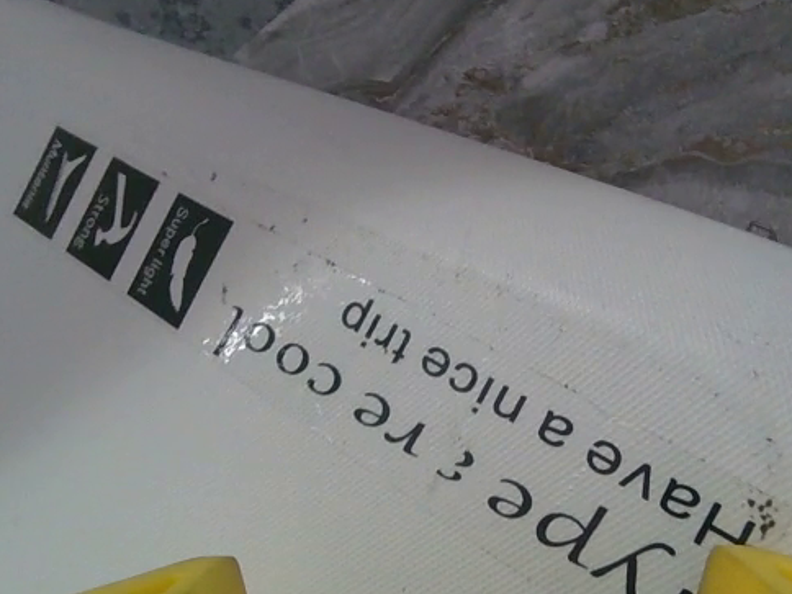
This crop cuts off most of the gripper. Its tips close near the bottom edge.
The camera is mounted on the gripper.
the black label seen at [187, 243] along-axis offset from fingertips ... 9.9 centimetres
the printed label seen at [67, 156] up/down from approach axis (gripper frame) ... Up by 4.0 centimetres
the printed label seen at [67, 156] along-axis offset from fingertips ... 13.2 centimetres
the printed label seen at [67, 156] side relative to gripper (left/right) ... Left
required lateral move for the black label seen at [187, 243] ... Left
